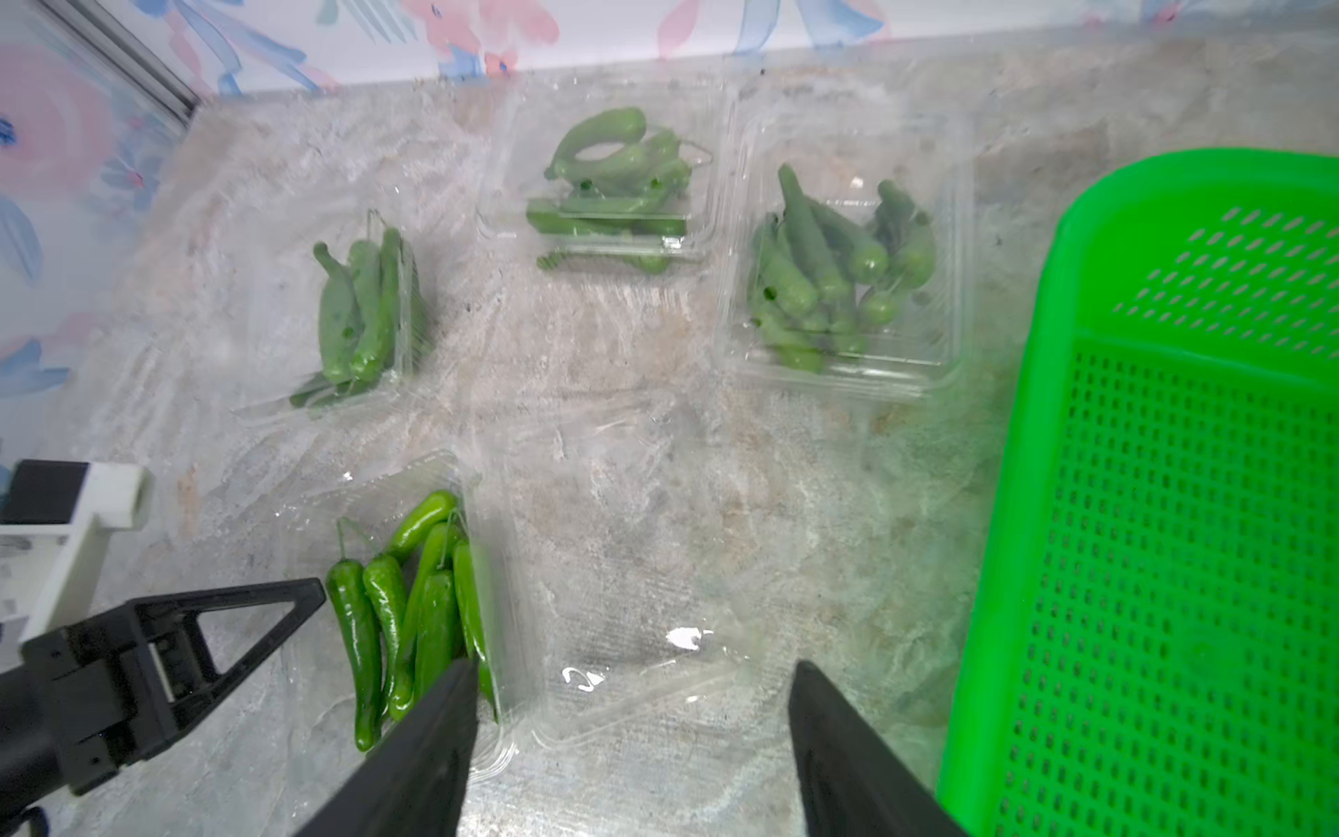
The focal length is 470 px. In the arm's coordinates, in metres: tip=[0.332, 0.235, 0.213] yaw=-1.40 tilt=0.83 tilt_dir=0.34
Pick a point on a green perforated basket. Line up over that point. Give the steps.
Green perforated basket: at (1146, 702)
Spot straight below the gripper: (708, 630)
Offset right in the image ~ 0.214 m
Offset up in the image ~ -0.027 m
Image right, in the arm's axes = (cos(yaw), sin(yaw)) = (cos(-1.40), sin(-1.40)) = (0.170, -0.985)
Image up, in the arm's axes = (-sin(yaw), cos(yaw)) = (0.985, 0.170)
Move = offset right * image right + offset up * image up = 0.214 * (0.170, -0.985) + (-0.027) * (0.985, 0.170) = (0.010, -0.215) m
Target = tip + move = (0.332, 0.235) + (0.010, -0.215) = (0.342, 0.020) m
Length of the move = sqrt(0.010**2 + (-0.215)**2) = 0.215 m
Lined up already (within 0.02 m)? 0.215 >= 0.02, so no
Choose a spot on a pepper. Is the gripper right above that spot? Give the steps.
Pepper: at (346, 591)
Spot straight below the gripper: (708, 630)
Offset right in the image ~ -0.216 m
Offset up in the image ~ 0.020 m
Image right, in the arm's axes = (cos(yaw), sin(yaw)) = (cos(-1.40), sin(-1.40)) = (0.170, -0.985)
Image up, in the arm's axes = (-sin(yaw), cos(yaw)) = (0.985, 0.170)
Move = offset right * image right + offset up * image up = -0.216 * (0.170, -0.985) + 0.020 * (0.985, 0.170) = (-0.017, 0.216) m
Target = tip + move = (0.332, 0.235) + (-0.017, 0.216) = (0.315, 0.451) m
Length of the move = sqrt((-0.017)**2 + 0.216**2) = 0.217 m
Lined up (within 0.02 m)? 0.217 >= 0.02, so no
